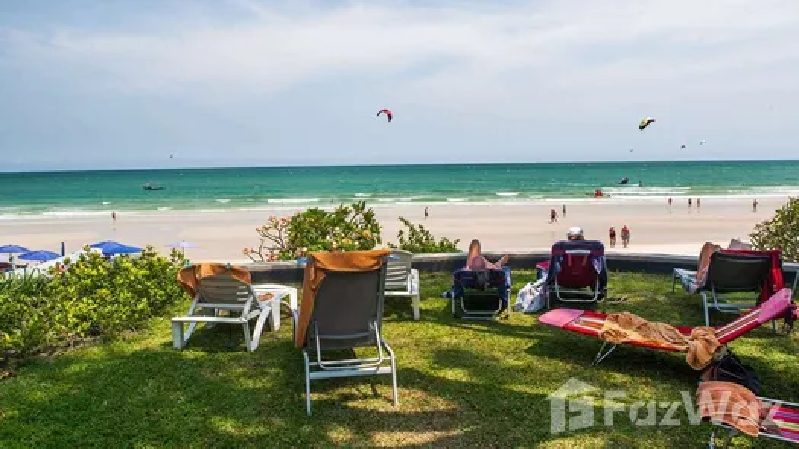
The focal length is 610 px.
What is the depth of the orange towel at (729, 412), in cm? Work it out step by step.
Edge pixels: (696, 392), (761, 416)
Actual size: about 36.2 cm
Size in the image = sqrt((761 - 696)^2 + (416 - 392)^2) = 69 px
Depth = focal length * actual size / size in the image = 610 * 36.2 / 69 = 320.0 cm
